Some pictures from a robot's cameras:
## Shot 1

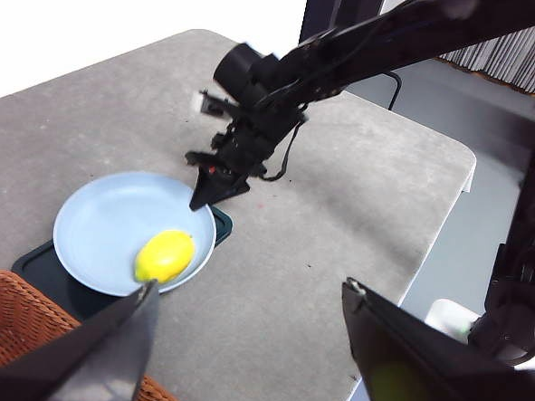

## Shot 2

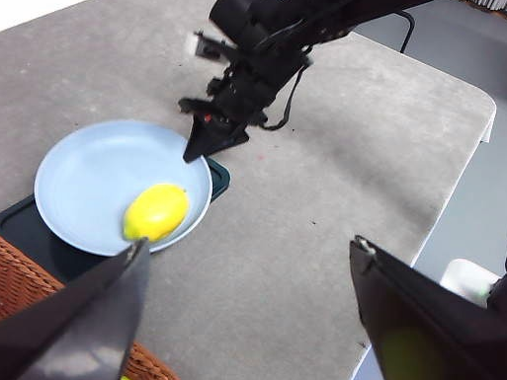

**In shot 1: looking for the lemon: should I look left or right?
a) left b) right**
a) left

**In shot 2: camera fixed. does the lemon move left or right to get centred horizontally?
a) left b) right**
b) right

